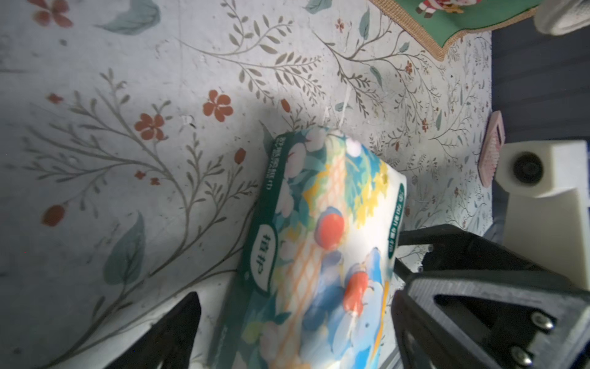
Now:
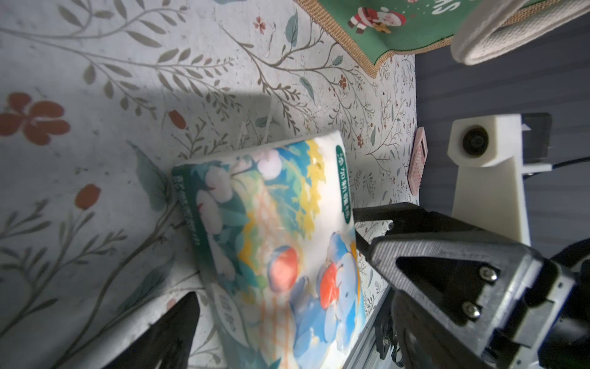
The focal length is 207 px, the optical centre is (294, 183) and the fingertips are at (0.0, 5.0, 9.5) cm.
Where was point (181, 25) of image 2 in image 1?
[288, 35]
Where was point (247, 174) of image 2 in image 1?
[337, 139]
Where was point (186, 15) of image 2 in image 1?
[292, 27]
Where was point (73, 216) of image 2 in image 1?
[233, 167]
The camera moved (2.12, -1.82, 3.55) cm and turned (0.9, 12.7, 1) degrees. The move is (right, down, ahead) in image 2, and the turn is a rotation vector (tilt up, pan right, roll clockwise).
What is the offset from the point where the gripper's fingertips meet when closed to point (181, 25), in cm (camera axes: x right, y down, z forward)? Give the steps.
Match in image 1: (288, 35)
Lens distortion: small
With the camera's turn undone = (288, 35) rotated by (-0.9, -12.7, -1) degrees = (239, 36)
Shift in x = 239 - 181 = 58 px
Pixels from centre = 239 - 294 = -55 px
Depth = (focal length · move right - pixels from centre · move ahead) / shift = (207 · 2.12 - (-55) · 3.55) / 58 = (438.84 - (-195.25)) / 58 = 634.09 / 58 = 10.9 cm
Right of the camera ≈ -6.0 cm
Down from the camera ≈ -7.8 cm
Offset = (right, down, depth) - fingertips = (-6.0, -7.8, 10.9) - (0.0, 5.0, 9.5) = (-6.0, -12.8, 1.4) cm
Is that point where the fingertips would close? no
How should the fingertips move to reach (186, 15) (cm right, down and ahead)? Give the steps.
Match in image 1: (292, 27)
Lens distortion: small
With the camera's turn undone = (292, 27) rotated by (-0.9, -12.7, -1) degrees = (243, 28)
Shift in x = 243 - 186 = 57 px
Pixels from centre = 243 - 294 = -51 px
Depth = (focal length · move right - pixels from centre · move ahead) / shift = (207 · 2.12 - (-51) · 3.55) / 57 = (438.84 - (-181.05)) / 57 = 619.89 / 57 = 10.9 cm
Right of the camera ≈ -5.7 cm
Down from the camera ≈ -8.3 cm
Offset = (right, down, depth) - fingertips = (-5.7, -8.3, 10.9) - (0.0, 5.0, 9.5) = (-5.7, -13.3, 1.4) cm
Is that point where the fingertips would close? no
